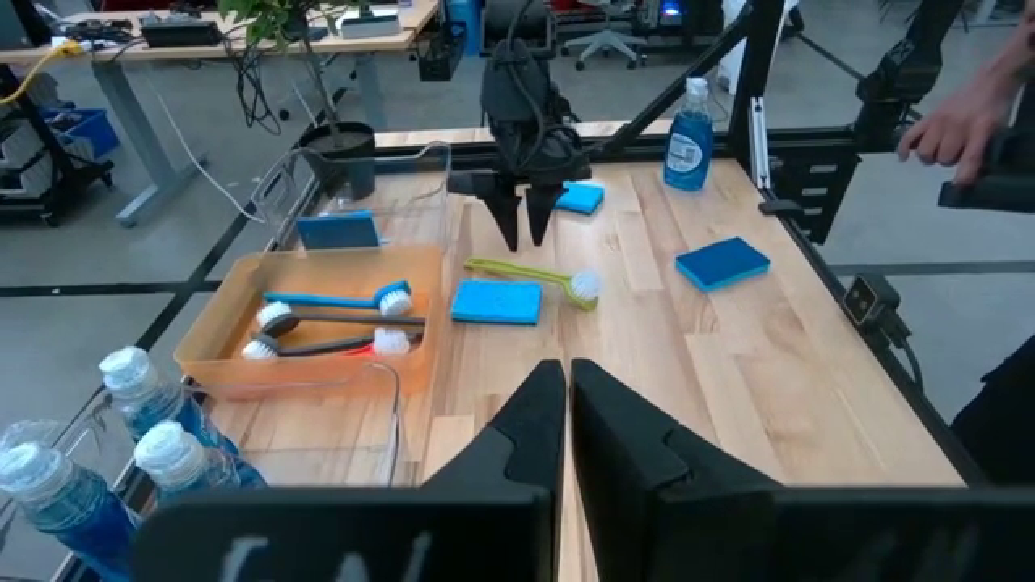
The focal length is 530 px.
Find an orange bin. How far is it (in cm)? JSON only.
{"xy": [340, 274], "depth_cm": 67.5}
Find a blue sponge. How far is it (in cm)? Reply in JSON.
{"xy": [490, 301], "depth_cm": 63.4}
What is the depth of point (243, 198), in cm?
265.2
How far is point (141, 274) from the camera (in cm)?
222.2
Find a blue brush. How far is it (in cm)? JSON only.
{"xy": [393, 301], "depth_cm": 61.6}
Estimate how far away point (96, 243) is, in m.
2.424
